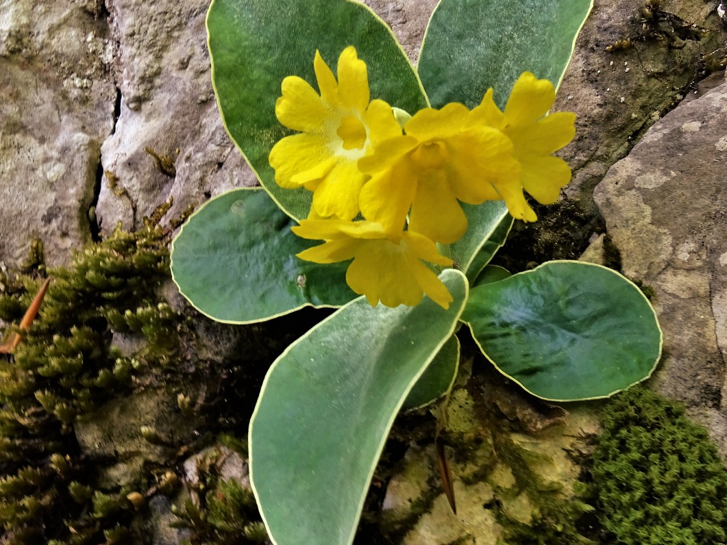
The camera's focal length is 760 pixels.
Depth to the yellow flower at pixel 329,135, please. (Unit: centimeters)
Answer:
The yellow flower at pixel 329,135 has a depth from the camera of 11.5 centimeters.
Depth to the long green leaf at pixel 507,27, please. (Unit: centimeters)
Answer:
The long green leaf at pixel 507,27 has a depth from the camera of 13.2 centimeters.
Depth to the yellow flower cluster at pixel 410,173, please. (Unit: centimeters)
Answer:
The yellow flower cluster at pixel 410,173 has a depth from the camera of 10.6 centimeters.
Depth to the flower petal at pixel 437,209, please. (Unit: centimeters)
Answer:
The flower petal at pixel 437,209 has a depth from the camera of 10.9 centimeters.
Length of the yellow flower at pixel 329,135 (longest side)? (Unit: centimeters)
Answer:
A ruler laid along the yellow flower at pixel 329,135 would read about 2.5 centimeters.
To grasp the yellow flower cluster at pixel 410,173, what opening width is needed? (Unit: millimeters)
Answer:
Side to side, the width of the yellow flower cluster at pixel 410,173 is about 40 millimeters.
